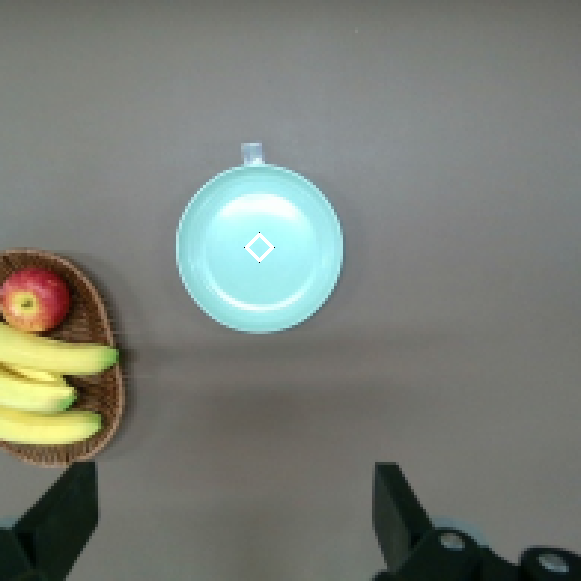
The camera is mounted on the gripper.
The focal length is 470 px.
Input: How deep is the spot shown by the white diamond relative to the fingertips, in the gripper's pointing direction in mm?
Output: 414 millimetres.
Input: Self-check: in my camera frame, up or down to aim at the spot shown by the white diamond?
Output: Up.
